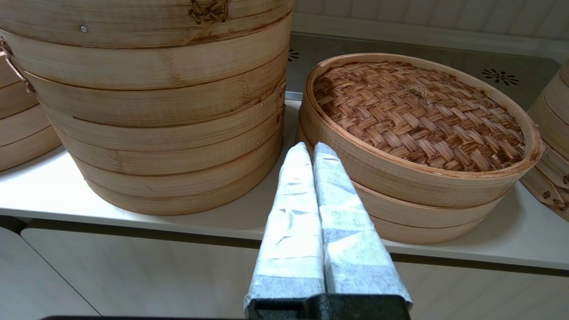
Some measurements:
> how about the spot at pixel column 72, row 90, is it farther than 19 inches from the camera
Nope
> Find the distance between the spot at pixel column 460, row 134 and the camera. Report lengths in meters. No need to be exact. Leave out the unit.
0.32
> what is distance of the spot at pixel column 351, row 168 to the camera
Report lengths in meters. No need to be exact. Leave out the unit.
0.29
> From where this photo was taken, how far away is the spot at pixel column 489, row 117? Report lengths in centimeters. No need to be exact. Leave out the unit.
35
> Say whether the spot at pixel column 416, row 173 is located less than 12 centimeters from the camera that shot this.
Nope
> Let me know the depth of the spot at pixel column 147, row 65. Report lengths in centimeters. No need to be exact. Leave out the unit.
21
